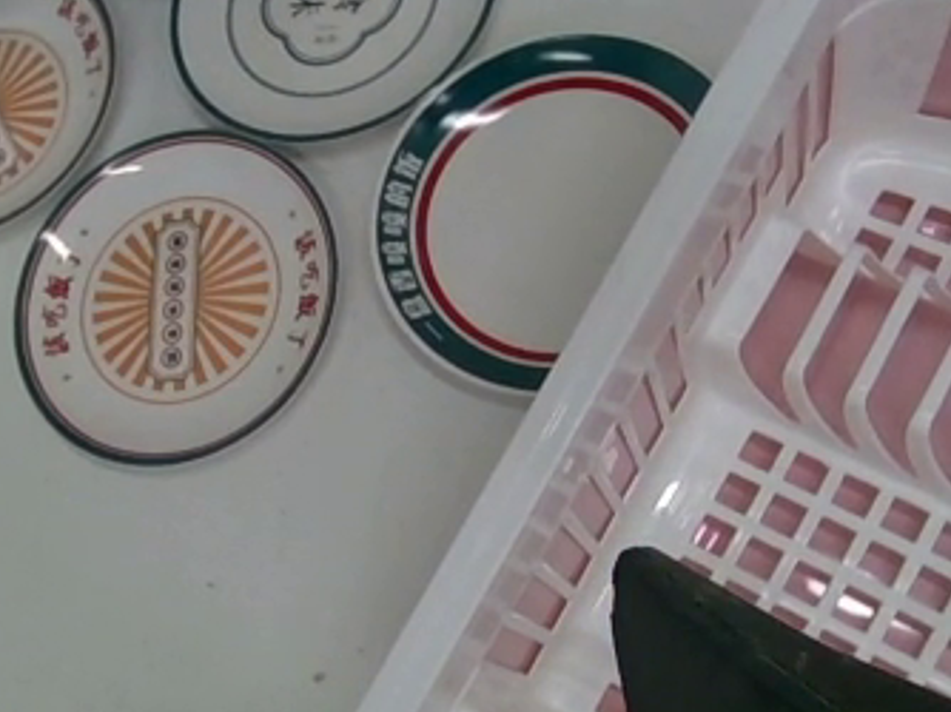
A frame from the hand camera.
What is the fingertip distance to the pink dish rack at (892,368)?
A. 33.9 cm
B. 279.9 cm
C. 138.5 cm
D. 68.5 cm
A
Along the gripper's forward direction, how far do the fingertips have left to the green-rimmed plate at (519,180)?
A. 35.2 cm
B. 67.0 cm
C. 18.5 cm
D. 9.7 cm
A
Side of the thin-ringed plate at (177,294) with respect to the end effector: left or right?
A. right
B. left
B
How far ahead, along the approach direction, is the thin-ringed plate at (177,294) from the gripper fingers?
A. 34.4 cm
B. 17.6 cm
A
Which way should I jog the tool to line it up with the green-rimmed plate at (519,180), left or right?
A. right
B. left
A
